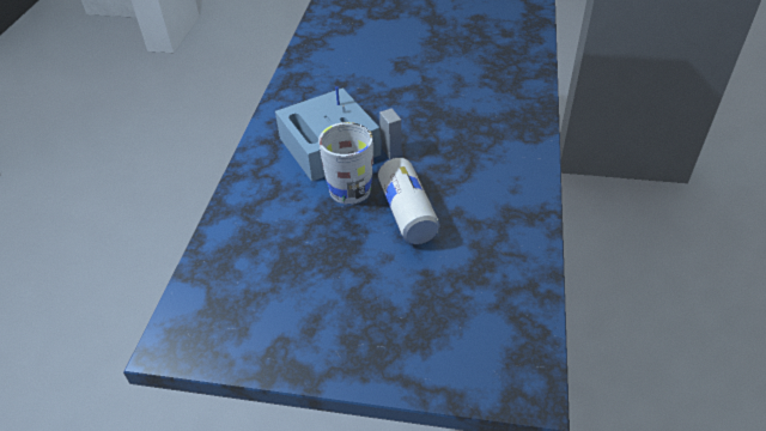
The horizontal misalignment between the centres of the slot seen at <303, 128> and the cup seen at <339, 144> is 0.110 metres.
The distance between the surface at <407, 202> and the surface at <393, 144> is 0.157 metres.
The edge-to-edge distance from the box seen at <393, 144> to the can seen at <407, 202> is 0.055 metres.
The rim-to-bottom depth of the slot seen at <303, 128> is 0.031 metres.
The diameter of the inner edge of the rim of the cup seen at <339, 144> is 0.069 metres.
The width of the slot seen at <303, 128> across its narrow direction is 0.019 metres.
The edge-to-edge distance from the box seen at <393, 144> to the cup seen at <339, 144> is 0.054 metres.
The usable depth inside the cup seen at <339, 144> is 0.095 metres.
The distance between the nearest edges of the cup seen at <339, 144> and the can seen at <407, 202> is 0.009 metres.
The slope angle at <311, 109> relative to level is 0°.
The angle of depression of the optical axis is 45°.
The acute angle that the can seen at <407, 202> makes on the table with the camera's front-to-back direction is 14°.
